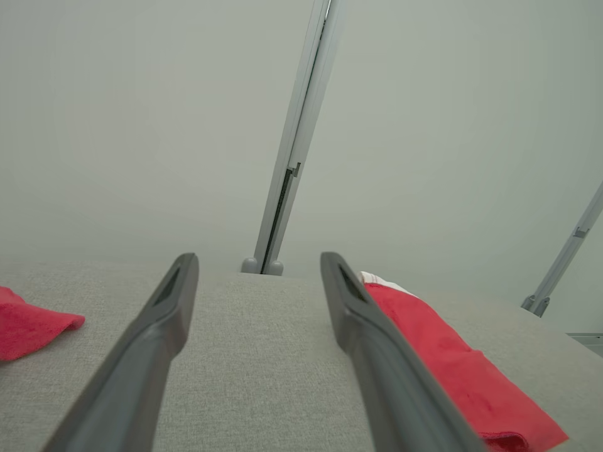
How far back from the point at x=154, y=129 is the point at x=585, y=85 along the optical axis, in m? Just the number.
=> 0.269
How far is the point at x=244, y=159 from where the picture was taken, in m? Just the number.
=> 0.683
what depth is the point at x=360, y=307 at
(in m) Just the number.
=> 0.080
